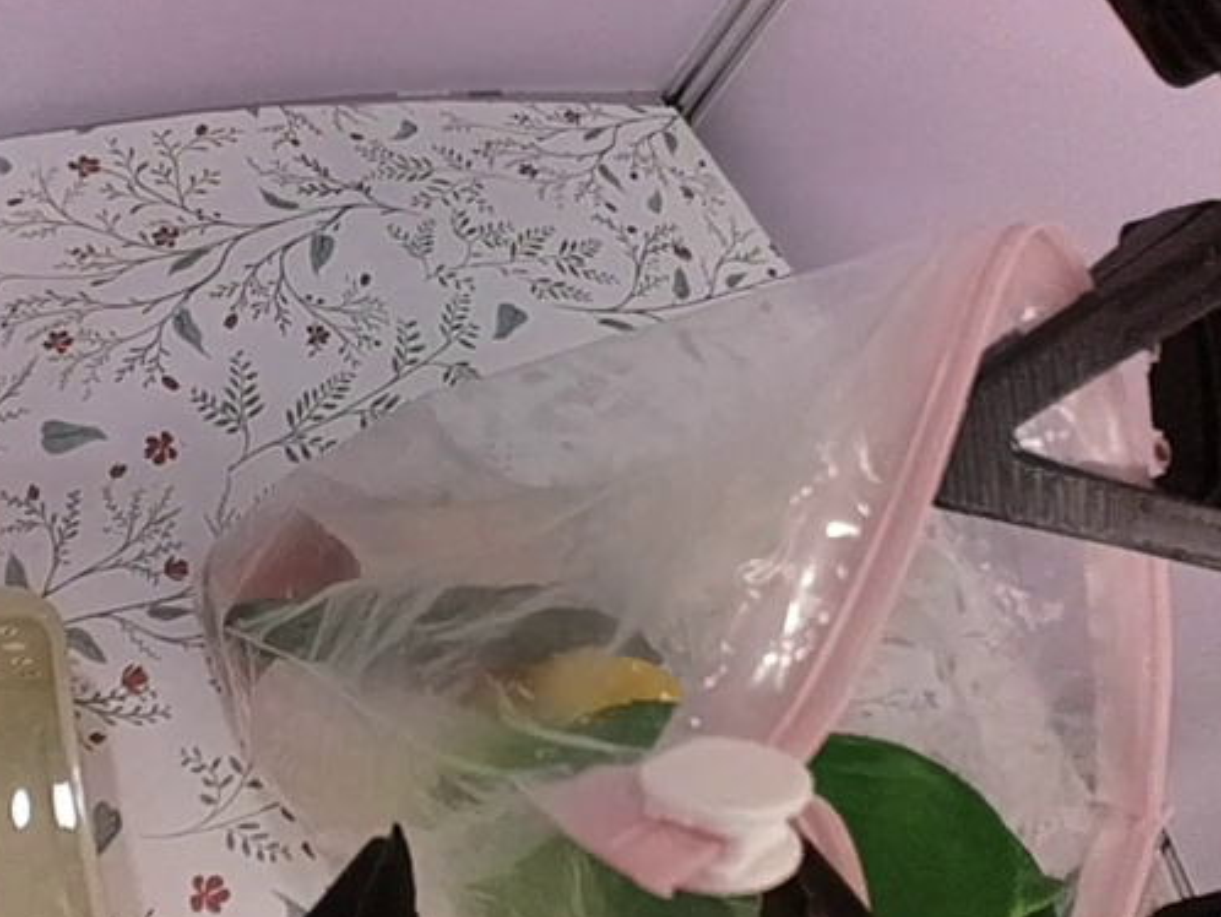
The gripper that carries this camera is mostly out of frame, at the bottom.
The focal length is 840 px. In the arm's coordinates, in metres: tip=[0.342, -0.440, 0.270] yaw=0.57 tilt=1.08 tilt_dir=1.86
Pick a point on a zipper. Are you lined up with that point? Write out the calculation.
Zipper: pixel (928, 469)
Where the gripper would land if lowered vertically: (589, 873)
Offset right in the image ≈ 0.023 m
Offset up in the image ≈ 0.041 m
Image right, in the arm's axes = (cos(yaw), sin(yaw)) = (cos(0.57), sin(0.57)) = (0.842, 0.540)
Image up, in the arm's axes = (-sin(yaw), cos(yaw)) = (-0.540, 0.842)
Move = offset right * image right + offset up * image up = 0.023 * (0.842, 0.540) + 0.041 * (-0.540, 0.842) = (-0.003, 0.047) m
Target = tip + move = (0.342, -0.440) + (-0.003, 0.047) = (0.339, -0.393) m
Distance to move = sqrt((-0.003)^2 + 0.047^2) = 0.047 m
Lined up (within 0.02 m)? 0.047 >= 0.02, so no
